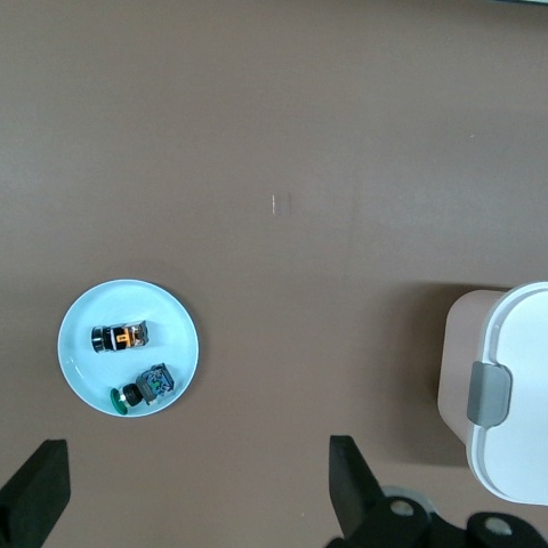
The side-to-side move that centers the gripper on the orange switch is 127 mm to the left.
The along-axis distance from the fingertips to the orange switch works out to 399 mm.
